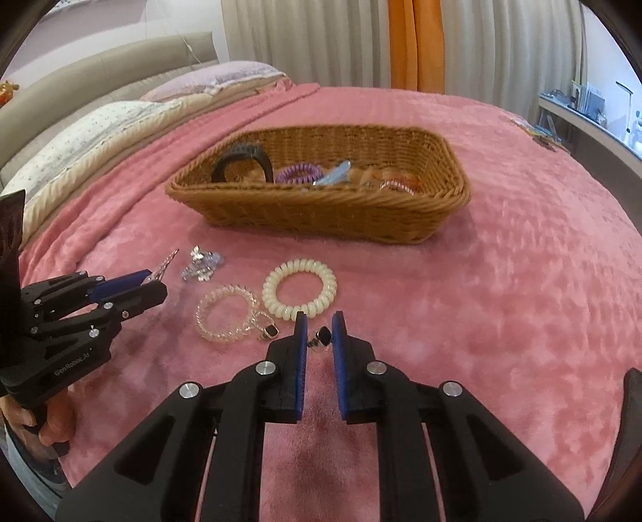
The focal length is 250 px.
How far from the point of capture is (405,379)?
0.07 metres

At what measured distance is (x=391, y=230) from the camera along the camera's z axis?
189mm

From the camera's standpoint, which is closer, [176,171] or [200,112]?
[176,171]

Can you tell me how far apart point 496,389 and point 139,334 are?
267mm

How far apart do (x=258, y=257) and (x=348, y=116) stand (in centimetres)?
51.8

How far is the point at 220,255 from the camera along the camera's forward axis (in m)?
0.21

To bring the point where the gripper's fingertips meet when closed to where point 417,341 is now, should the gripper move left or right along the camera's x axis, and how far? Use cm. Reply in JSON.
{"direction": "right", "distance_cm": 6.1}

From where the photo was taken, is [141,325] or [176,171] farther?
[176,171]

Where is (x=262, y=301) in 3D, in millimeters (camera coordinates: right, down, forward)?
(-43, 30, 178)

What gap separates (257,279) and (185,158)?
40.7cm

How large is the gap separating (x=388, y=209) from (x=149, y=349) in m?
0.21

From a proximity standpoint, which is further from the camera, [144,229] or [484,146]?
[484,146]

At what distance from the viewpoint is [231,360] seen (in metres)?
0.15

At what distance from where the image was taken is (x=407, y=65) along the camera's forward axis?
1312 mm

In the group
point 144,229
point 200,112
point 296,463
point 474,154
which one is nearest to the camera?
point 296,463

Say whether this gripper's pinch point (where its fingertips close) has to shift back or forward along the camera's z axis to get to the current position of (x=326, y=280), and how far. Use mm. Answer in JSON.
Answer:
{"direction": "forward", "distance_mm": 51}

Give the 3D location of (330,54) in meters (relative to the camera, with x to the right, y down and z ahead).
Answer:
(0.074, -1.584, 1.409)

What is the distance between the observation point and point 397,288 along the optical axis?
175 millimetres

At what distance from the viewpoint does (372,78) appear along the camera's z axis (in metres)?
1.48

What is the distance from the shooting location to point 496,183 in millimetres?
275

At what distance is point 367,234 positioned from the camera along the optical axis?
0.20 metres

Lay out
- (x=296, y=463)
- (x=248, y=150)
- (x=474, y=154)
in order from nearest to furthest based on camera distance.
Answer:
(x=296, y=463) → (x=248, y=150) → (x=474, y=154)

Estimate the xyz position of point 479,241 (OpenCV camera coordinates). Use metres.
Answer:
(0.151, -0.018, 0.200)

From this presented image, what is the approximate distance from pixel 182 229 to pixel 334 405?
249mm

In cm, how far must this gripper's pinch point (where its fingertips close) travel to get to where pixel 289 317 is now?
3.9

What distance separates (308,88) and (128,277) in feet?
4.08

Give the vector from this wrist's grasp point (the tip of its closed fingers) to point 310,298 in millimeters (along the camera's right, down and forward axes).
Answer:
(-8, -10, 47)
